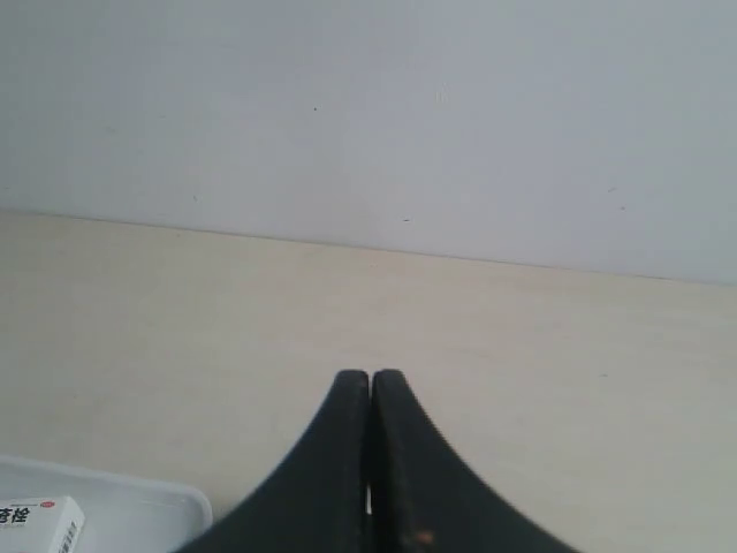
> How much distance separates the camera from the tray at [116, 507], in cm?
42.3 cm.
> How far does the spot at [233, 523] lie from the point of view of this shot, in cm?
6.5 cm.
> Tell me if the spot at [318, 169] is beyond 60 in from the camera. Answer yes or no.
No.
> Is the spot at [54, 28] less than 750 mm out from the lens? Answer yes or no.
Yes.
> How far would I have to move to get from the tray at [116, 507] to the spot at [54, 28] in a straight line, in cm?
46.3 cm.
